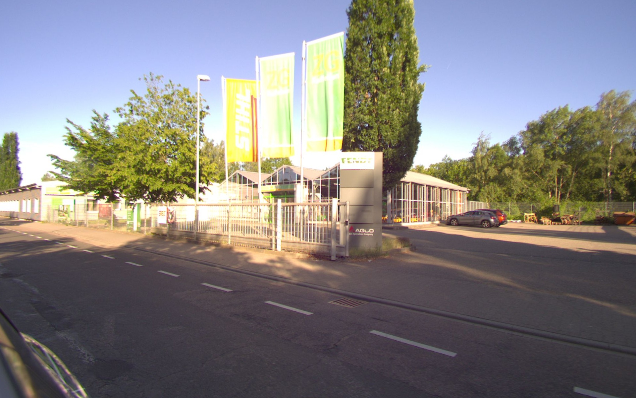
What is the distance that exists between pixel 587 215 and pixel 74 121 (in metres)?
53.0

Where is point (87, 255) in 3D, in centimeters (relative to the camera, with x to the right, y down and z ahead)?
(-605, 151, 887)

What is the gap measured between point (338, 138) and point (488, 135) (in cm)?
4896

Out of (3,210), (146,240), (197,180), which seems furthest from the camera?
(3,210)

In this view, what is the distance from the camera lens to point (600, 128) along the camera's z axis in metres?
43.3

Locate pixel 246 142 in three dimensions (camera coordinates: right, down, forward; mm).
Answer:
(-2805, -2248, 13900)

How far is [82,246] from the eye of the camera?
11.1m

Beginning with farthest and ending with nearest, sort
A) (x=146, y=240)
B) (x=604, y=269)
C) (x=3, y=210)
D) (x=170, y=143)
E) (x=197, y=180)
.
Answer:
(x=3, y=210), (x=197, y=180), (x=170, y=143), (x=146, y=240), (x=604, y=269)

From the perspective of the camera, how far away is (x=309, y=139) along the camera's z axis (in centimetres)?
1089

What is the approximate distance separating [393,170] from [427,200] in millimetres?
19735

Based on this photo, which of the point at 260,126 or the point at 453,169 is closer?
the point at 260,126

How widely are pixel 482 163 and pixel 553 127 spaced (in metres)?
10.2

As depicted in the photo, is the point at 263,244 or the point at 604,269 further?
the point at 263,244

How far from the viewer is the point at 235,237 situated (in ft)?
40.5

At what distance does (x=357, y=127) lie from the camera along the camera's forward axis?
38.0ft

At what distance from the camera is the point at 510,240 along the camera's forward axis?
1576cm

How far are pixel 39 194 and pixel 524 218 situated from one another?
56.7 m

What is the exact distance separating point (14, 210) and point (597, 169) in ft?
257

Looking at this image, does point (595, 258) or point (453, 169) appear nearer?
point (595, 258)

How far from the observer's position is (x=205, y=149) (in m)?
18.6

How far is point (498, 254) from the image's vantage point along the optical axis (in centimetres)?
1078

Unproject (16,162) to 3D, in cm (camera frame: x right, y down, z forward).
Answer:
(-5355, -621, 5961)

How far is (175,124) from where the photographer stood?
16.3 metres
